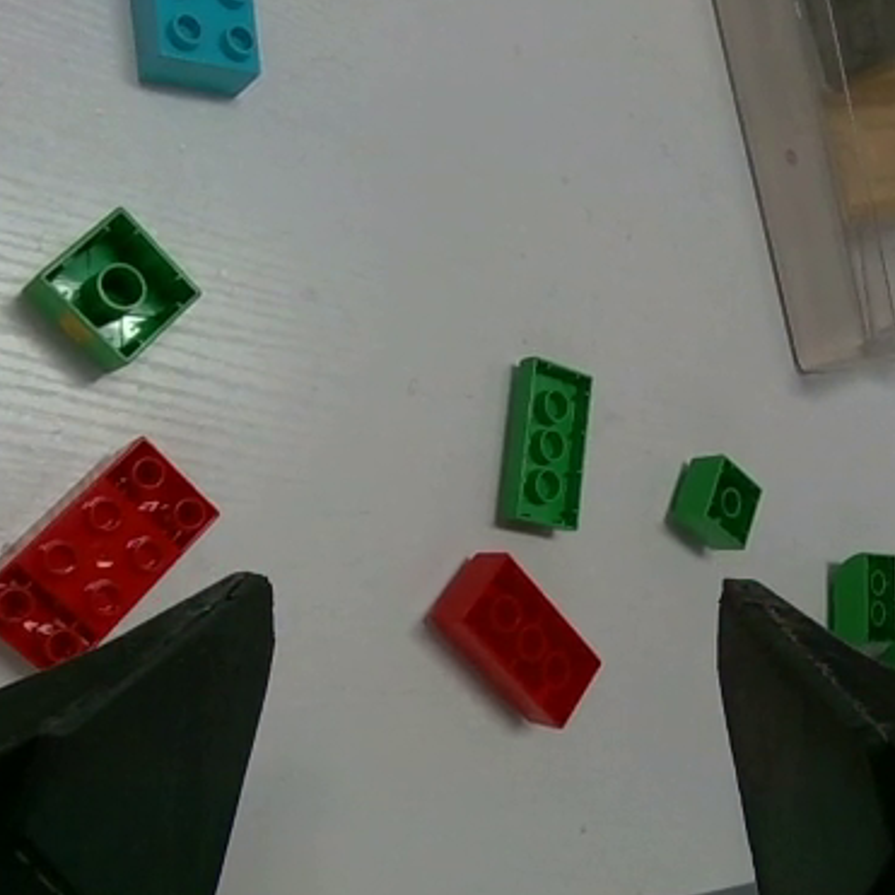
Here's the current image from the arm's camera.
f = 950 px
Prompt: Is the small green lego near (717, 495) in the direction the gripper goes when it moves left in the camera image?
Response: No

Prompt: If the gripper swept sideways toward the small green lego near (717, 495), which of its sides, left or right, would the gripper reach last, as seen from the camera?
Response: Right

